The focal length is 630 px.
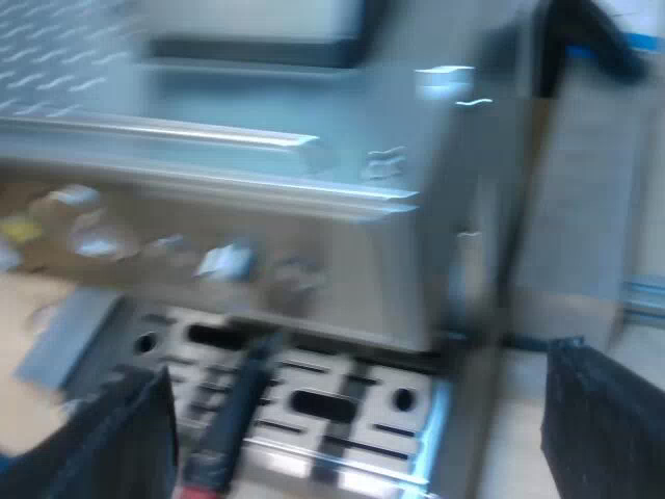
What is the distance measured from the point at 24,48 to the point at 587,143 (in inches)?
16.82

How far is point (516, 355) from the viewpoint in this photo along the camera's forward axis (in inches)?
20.38

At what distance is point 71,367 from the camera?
1.751 feet

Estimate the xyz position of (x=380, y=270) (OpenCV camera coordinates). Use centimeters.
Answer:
(1.4, 0.4, 23.0)

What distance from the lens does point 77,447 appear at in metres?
0.08

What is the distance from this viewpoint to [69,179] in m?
0.26

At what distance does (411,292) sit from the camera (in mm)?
246

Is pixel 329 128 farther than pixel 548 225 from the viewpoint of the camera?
No

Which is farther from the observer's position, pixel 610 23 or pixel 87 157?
pixel 610 23

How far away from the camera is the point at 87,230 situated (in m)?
0.29

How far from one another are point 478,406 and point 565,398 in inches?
14.29

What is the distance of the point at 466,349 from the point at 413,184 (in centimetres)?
28.2

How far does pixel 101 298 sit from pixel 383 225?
17.07 inches

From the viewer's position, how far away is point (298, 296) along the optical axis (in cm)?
26.5

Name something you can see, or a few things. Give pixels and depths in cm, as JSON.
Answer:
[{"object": "drip tray", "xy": [333, 450], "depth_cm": 43.9}]

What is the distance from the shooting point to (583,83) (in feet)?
1.93

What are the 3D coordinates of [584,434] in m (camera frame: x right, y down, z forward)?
(0.035, 0.025, 0.093)

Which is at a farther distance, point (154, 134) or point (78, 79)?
point (78, 79)
